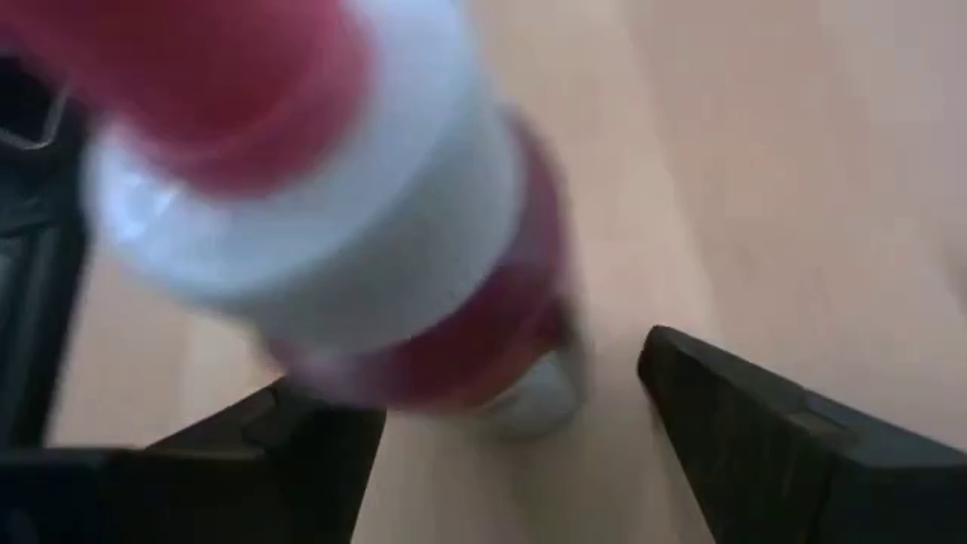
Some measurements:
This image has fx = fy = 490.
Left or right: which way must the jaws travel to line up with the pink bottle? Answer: It's left for the pink bottle.
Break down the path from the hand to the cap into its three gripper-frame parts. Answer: It needs 2.9 centimetres to the left, 5.6 centimetres up and 5.9 centimetres back.
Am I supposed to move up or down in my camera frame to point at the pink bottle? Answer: Direction: up.
